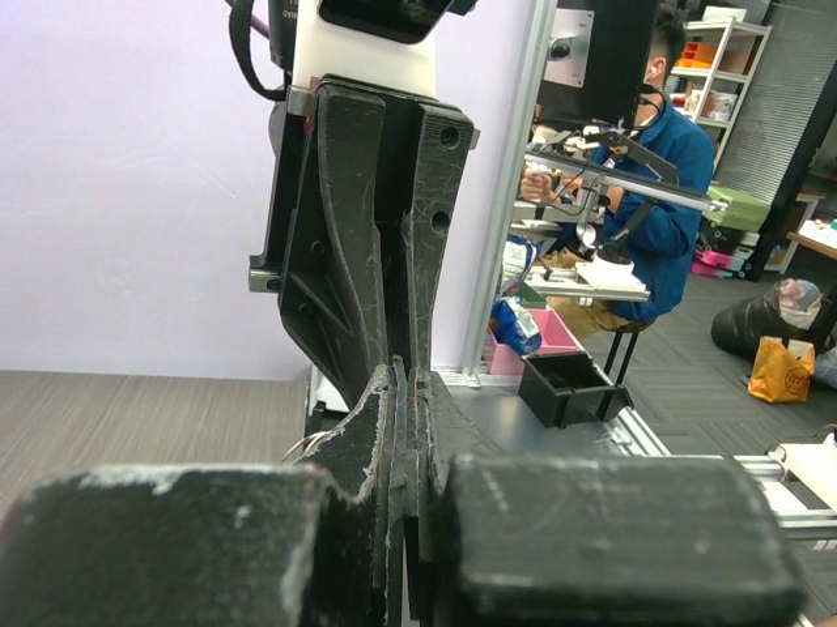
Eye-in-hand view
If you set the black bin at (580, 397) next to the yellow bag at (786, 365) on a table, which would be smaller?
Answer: The black bin
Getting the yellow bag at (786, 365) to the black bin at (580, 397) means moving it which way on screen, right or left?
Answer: Left
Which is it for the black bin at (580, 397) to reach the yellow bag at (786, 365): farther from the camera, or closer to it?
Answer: Farther
